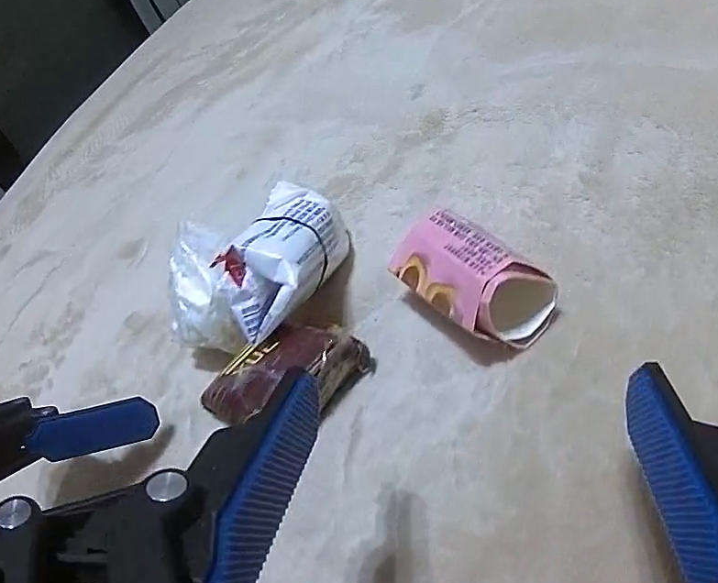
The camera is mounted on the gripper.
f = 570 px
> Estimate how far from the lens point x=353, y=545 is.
Maybe 6.7 in.
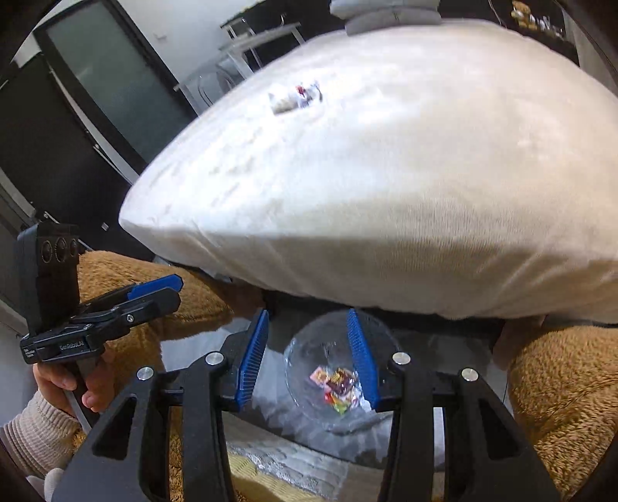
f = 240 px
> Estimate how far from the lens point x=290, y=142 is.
Maybe 10.4 in.
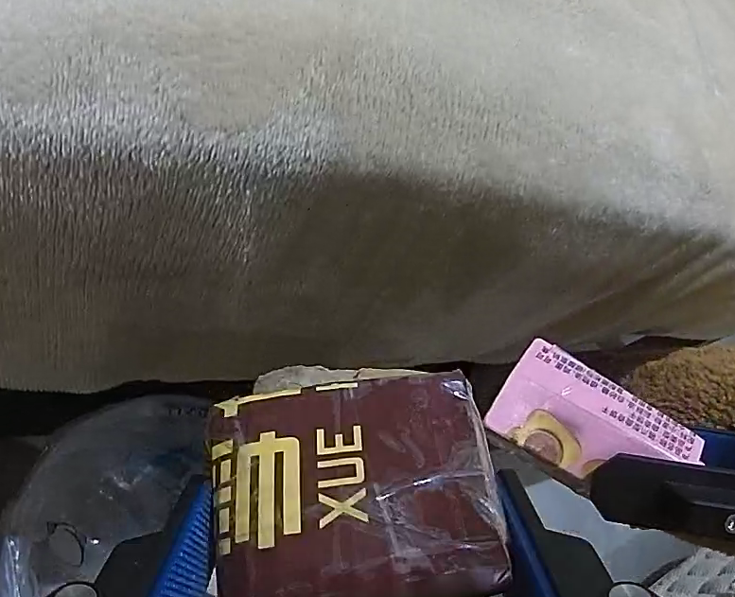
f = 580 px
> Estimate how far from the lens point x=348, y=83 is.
Maybe 5.6 in.
